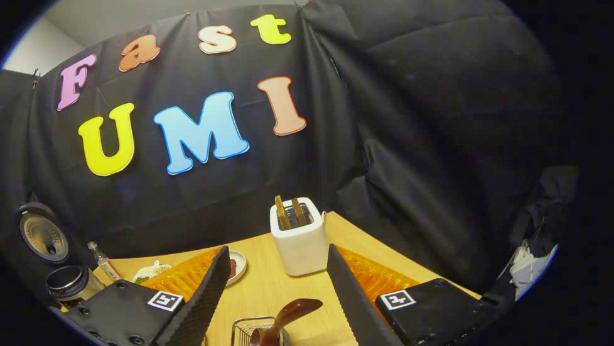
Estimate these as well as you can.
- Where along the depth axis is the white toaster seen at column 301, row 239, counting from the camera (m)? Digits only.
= 0.435
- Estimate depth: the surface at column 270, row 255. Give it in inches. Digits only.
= 23.3
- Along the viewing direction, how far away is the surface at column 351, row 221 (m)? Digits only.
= 0.978
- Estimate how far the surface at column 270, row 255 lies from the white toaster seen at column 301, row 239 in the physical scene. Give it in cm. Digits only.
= 22.7
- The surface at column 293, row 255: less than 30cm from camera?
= nope
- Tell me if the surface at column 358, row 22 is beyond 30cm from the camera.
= yep
